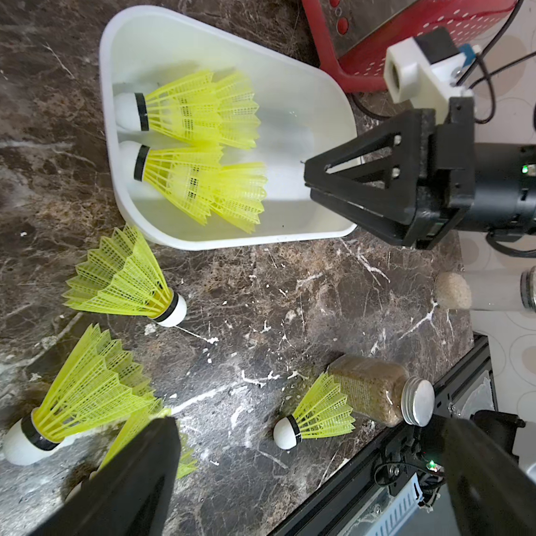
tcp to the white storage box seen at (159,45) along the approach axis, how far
8.7 inches
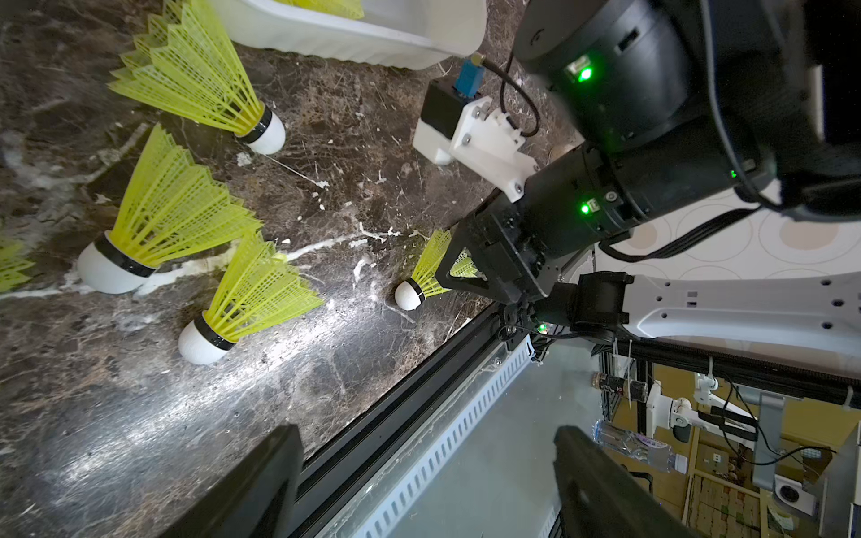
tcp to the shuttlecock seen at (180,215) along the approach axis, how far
3.1 inches
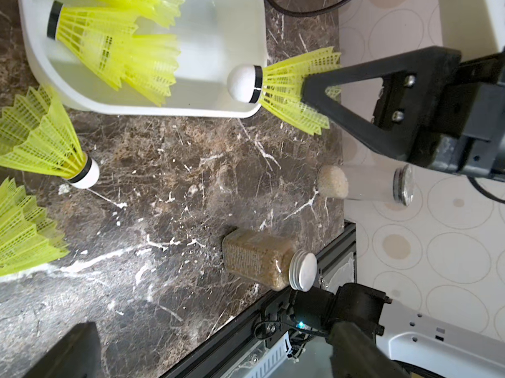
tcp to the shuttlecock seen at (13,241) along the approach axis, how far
3.1 inches
